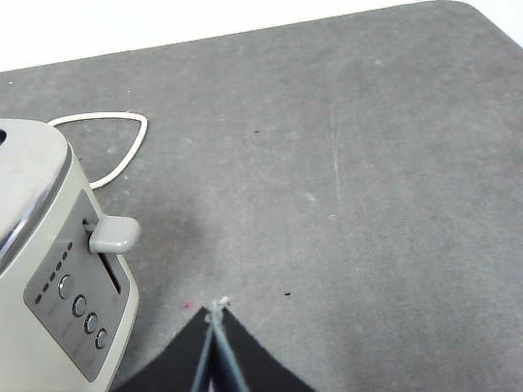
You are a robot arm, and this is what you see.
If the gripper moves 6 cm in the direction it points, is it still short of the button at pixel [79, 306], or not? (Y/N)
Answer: Y
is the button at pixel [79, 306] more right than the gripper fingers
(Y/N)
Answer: N
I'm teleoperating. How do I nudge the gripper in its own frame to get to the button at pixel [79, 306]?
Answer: 8.7 cm to the left, 7.0 cm down, 12.2 cm forward
